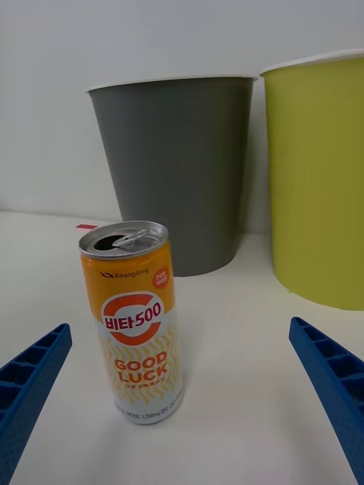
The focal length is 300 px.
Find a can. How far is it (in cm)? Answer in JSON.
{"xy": [129, 280], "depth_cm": 15.4}
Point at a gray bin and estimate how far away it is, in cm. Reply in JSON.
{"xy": [183, 157], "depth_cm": 31.4}
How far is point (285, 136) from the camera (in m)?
0.277
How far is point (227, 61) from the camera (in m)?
0.413
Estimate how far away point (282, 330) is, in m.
0.286
